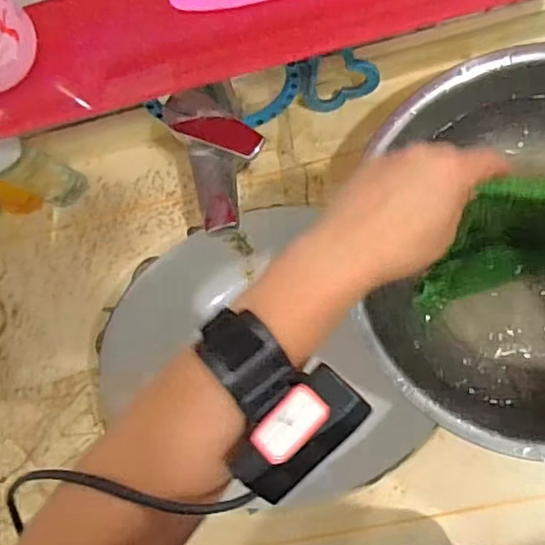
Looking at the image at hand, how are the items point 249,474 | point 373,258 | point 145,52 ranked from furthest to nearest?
point 145,52 > point 373,258 > point 249,474

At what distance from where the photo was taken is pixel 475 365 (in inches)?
21.67

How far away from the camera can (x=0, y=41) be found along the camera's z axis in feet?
1.435

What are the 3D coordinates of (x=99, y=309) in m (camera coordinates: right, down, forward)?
(-0.186, 0.041, 0.690)

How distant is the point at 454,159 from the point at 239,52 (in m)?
0.299

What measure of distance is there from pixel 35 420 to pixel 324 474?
0.323 metres

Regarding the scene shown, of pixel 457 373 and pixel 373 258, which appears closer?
pixel 373 258

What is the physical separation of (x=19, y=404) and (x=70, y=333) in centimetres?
9.6

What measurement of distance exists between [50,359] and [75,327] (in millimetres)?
45

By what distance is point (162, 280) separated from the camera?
0.700 metres

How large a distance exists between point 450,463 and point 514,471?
59 mm

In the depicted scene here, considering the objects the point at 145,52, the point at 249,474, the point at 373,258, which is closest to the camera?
the point at 249,474

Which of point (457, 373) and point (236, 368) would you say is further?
point (457, 373)

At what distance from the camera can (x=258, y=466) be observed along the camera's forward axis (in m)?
0.289

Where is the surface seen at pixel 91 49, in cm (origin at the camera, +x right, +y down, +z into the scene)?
(-14.9, -18.7, 53.2)

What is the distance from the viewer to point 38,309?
0.707 metres

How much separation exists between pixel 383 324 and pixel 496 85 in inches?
10.03

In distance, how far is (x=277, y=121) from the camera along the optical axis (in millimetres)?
676

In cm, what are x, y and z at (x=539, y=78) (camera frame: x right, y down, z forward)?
(25.7, -18.5, 56.2)

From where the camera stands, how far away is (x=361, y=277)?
0.330 meters

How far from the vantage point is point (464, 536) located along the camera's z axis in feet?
1.821

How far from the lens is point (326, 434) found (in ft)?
0.952
